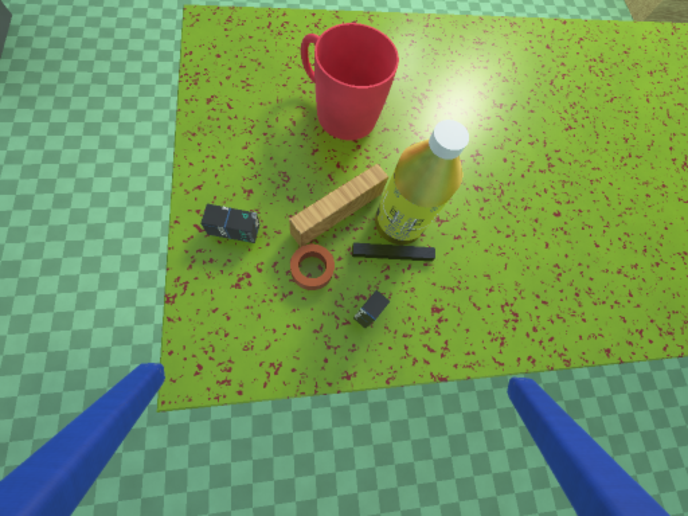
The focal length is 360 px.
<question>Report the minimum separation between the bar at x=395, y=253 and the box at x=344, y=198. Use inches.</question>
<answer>1.3 inches.</answer>
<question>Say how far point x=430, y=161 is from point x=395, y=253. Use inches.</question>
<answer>5.5 inches.</answer>
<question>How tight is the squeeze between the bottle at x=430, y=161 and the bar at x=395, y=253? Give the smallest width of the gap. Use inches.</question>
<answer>0.2 inches.</answer>
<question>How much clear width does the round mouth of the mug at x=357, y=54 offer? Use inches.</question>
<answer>3.6 inches.</answer>
